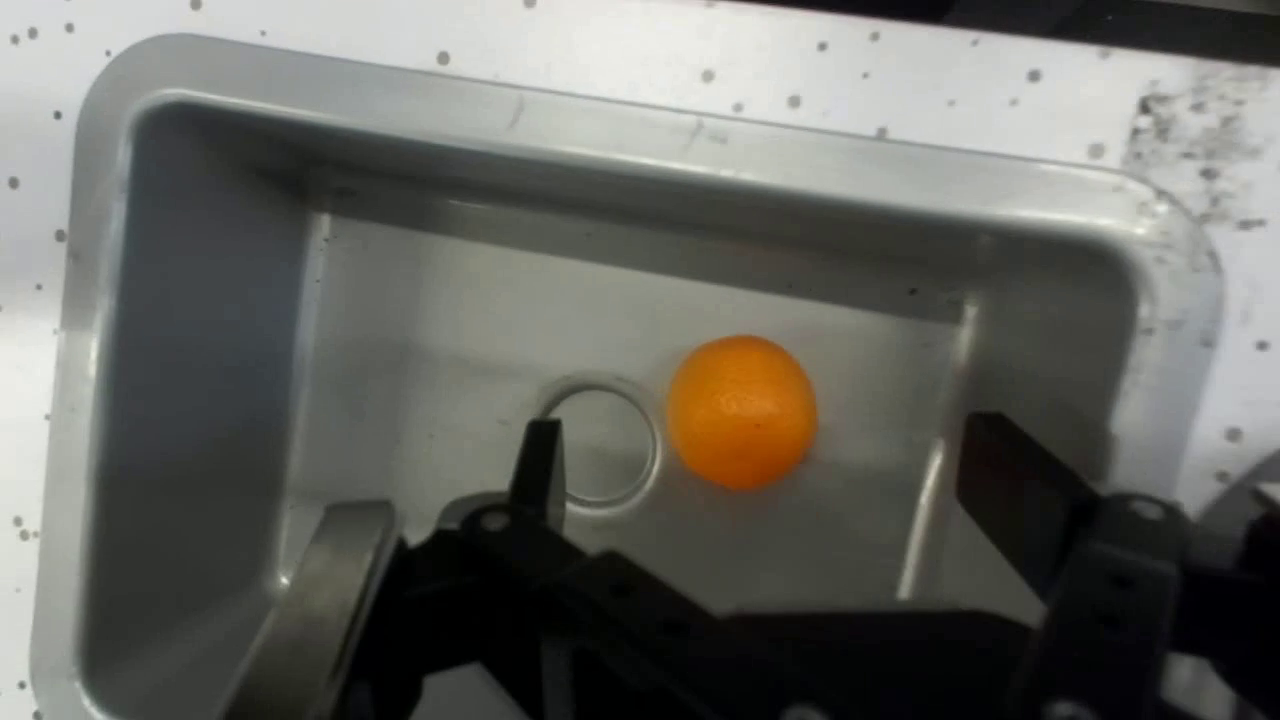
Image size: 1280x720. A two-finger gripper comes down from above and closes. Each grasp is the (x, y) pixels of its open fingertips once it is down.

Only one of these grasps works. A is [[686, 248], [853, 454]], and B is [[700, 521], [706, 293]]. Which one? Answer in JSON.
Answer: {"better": "B", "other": "slips"}

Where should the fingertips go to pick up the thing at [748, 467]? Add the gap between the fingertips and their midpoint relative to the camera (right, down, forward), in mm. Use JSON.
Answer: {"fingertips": [[663, 308], [826, 511]], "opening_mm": 76, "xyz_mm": [31, 15, 215]}

